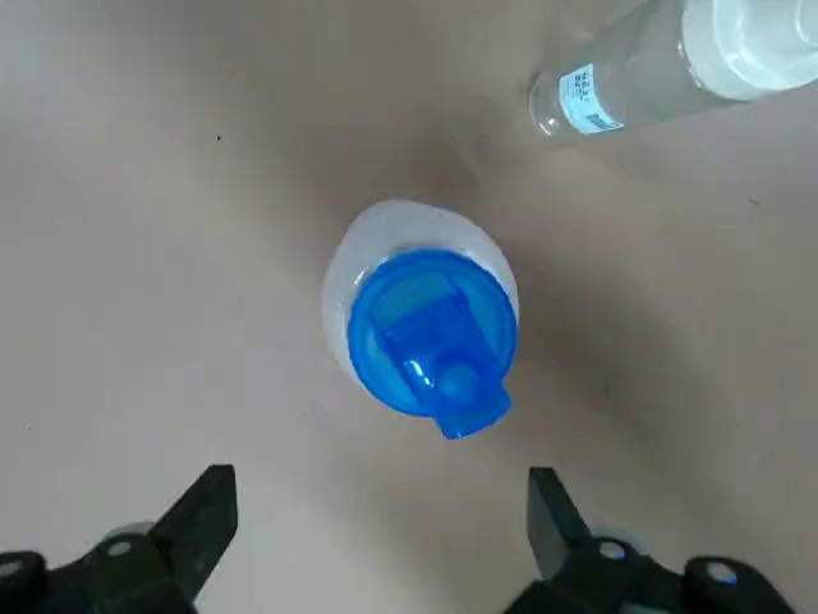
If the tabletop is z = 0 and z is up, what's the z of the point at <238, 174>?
Approx. 0 millimeters
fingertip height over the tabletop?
Approx. 273 millimeters
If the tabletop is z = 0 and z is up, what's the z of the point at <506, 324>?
Approx. 240 millimeters
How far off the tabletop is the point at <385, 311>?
Approx. 244 millimeters
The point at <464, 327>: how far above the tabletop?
Approx. 250 millimeters
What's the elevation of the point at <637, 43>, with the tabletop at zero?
Approx. 168 millimeters
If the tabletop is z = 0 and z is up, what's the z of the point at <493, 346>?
Approx. 245 millimeters
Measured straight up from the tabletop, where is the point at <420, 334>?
Approx. 250 millimeters
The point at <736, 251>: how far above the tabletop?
Approx. 0 millimeters
